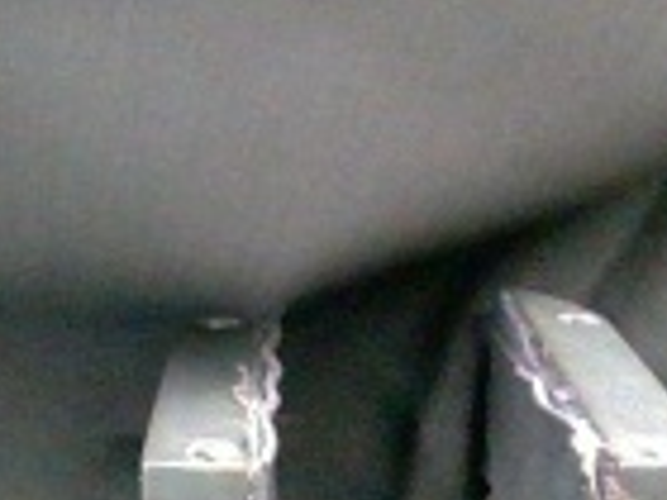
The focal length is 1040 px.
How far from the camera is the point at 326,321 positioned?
13.5cm

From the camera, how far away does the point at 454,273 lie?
138mm

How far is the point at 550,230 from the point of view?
0.140m

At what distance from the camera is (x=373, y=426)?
0.125 meters

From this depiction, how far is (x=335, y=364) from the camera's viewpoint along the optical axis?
131 mm

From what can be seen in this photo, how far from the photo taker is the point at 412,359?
13.2 cm
